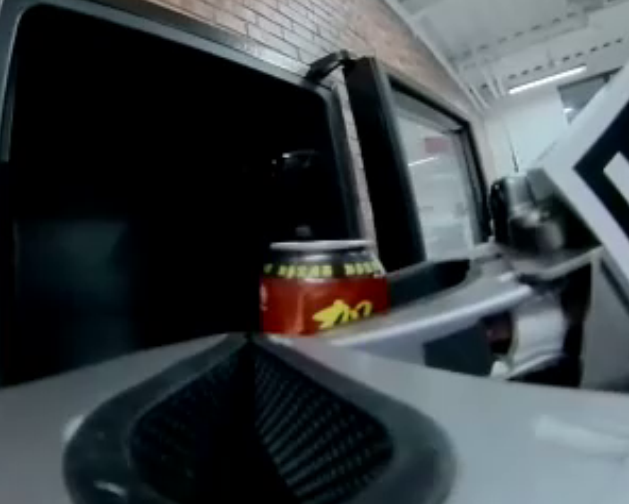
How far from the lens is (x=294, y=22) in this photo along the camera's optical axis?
971 mm

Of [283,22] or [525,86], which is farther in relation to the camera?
[525,86]

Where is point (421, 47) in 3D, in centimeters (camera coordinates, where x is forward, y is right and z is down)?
(248.0, 102.3, -171.4)

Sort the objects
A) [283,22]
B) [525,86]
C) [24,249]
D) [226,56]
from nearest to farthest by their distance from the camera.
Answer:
[226,56], [24,249], [283,22], [525,86]

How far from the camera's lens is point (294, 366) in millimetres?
95

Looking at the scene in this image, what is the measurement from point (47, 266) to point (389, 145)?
46.4 cm

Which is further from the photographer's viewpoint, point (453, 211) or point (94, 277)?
point (453, 211)

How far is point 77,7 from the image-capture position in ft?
0.43

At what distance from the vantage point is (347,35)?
4.281 ft

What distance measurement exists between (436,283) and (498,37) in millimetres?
4531

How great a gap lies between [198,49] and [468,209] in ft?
1.78

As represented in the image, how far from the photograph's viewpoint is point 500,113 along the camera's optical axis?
12.568 feet

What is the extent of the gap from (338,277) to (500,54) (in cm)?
453.9

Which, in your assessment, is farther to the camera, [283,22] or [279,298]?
[283,22]

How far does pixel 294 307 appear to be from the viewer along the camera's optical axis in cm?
14.4

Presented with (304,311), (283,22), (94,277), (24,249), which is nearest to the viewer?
(304,311)

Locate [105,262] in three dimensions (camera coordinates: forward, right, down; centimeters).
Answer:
(42.1, -30.8, 2.8)

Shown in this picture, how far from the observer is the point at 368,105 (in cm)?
33.6

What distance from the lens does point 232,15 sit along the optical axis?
0.73m

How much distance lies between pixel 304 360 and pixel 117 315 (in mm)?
449

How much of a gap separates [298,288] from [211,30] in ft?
0.75

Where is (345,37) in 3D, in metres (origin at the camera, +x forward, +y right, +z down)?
(1.282, 0.182, -0.961)

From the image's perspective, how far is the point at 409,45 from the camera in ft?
7.04
